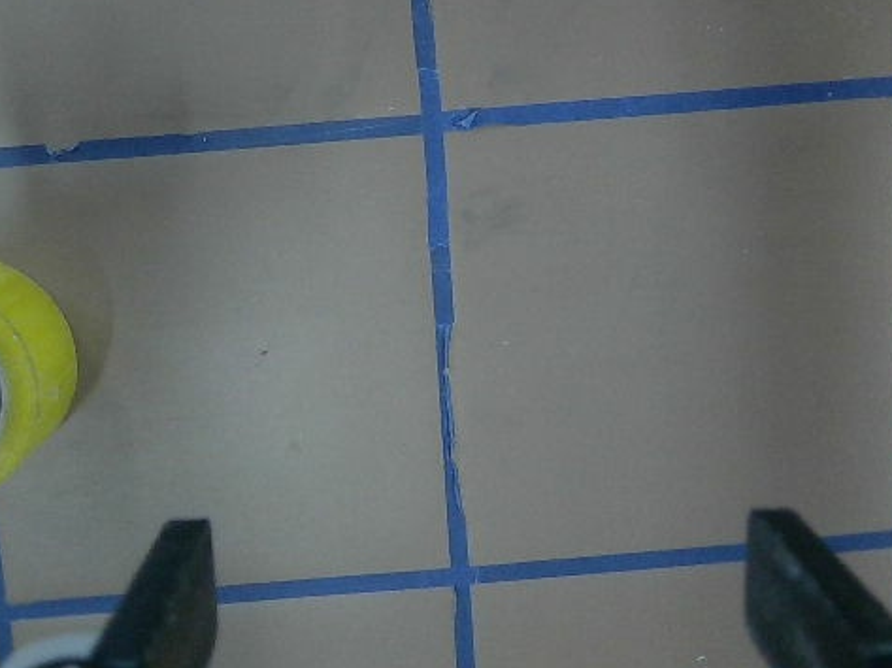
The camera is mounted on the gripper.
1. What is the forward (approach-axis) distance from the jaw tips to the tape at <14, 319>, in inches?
About 9.5 in.
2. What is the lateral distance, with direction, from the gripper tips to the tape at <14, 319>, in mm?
193 mm left.
